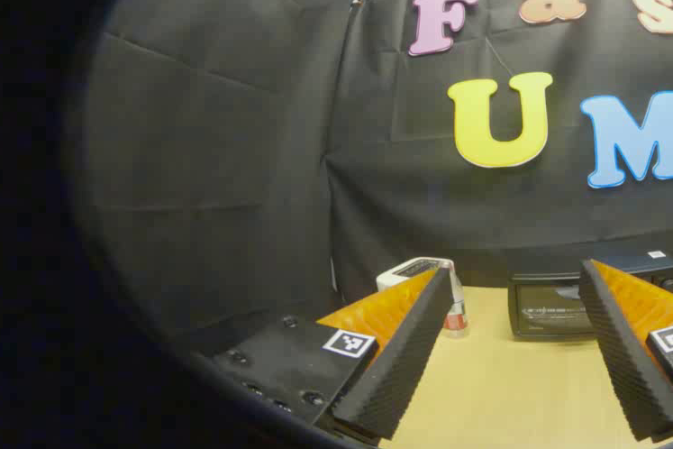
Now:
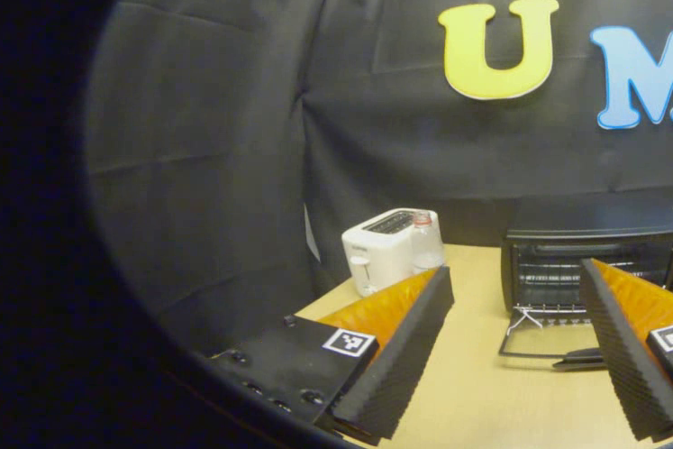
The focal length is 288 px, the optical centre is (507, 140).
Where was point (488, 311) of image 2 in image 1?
[497, 336]
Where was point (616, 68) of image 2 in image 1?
[603, 134]
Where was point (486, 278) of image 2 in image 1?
[496, 311]
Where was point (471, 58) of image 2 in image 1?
[478, 130]
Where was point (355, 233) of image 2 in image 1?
[383, 277]
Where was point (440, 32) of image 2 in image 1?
[449, 104]
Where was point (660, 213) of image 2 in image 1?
[636, 257]
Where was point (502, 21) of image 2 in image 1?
[503, 95]
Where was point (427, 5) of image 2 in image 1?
[436, 75]
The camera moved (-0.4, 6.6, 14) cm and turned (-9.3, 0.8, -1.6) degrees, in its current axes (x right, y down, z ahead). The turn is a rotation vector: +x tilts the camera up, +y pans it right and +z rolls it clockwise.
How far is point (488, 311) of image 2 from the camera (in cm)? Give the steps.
In image 1: (497, 336)
Lens distortion: too large to triangulate
Depth by eye ≈ 46.1 cm
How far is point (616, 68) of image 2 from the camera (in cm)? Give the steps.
In image 1: (603, 134)
Lens distortion: too large to triangulate
Depth by eye ≈ 72.4 cm
